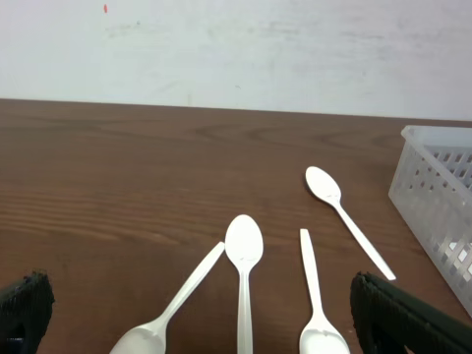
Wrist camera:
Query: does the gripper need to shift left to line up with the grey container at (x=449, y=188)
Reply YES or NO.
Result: NO.
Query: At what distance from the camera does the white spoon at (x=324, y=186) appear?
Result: Around 39.4 centimeters.
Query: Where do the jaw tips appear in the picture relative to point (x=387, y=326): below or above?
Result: Above.
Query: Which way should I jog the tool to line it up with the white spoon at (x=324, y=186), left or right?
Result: Right.
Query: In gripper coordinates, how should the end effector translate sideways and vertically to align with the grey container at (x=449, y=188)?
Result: Right: 22.2 centimeters, down: 5.9 centimeters.
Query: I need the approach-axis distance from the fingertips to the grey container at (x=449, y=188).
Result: Around 17.5 centimeters.
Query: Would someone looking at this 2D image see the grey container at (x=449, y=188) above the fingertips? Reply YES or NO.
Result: YES.
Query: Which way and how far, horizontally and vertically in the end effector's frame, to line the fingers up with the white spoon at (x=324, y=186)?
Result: Right: 15.6 centimeters, down: 11.1 centimeters.
